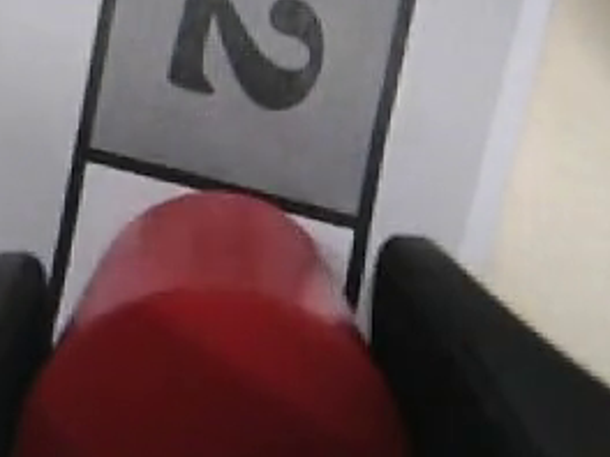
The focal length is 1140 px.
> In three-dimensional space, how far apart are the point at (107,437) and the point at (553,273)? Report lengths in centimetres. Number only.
10.6
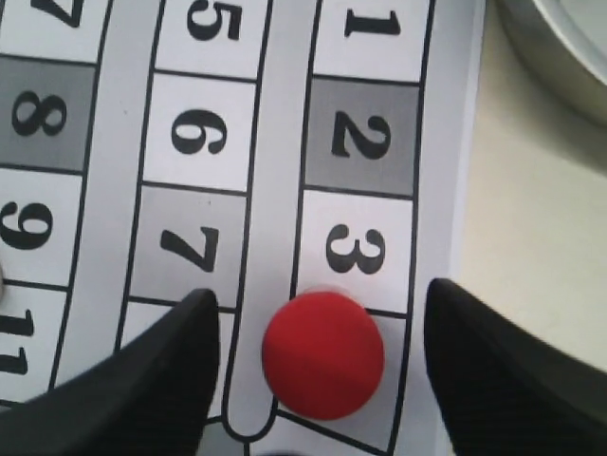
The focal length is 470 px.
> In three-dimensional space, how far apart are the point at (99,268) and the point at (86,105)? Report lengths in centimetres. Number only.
6.8
